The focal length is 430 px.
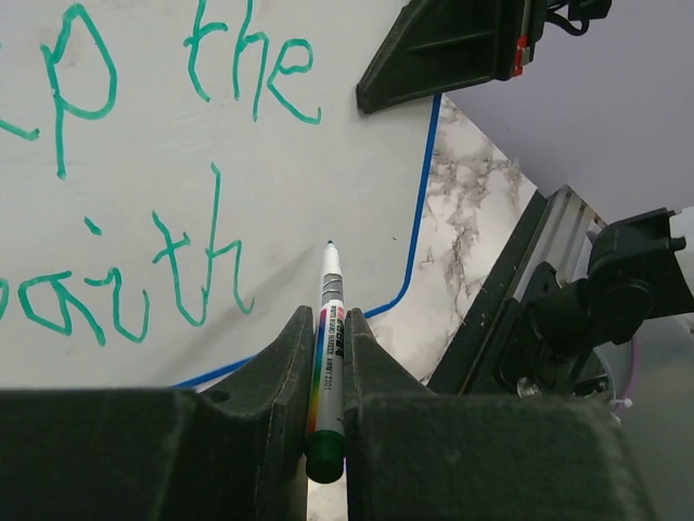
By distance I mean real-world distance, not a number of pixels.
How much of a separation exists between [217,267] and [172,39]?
0.10 metres

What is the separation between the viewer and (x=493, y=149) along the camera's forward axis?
600mm

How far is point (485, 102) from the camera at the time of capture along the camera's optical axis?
0.64 m

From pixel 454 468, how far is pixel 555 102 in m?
0.66

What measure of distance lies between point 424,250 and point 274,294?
0.21 m

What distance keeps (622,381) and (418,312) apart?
0.911 ft

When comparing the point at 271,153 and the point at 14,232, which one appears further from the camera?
the point at 271,153

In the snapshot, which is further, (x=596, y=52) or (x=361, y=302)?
(x=596, y=52)

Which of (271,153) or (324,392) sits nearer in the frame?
(324,392)

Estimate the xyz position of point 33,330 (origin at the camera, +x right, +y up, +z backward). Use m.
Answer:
(-0.126, -0.026, -0.167)

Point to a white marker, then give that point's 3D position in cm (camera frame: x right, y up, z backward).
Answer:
[331,326], at (-0.6, -2.0, -13.8)

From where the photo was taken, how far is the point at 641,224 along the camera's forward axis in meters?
0.36

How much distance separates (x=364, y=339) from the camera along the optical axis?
113mm

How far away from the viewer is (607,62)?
20.83 inches

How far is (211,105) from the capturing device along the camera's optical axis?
0.574ft

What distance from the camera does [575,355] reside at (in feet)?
1.32

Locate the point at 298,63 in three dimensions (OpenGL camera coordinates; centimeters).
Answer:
(-2.3, 9.1, -19.0)

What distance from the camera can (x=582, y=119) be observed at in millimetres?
579
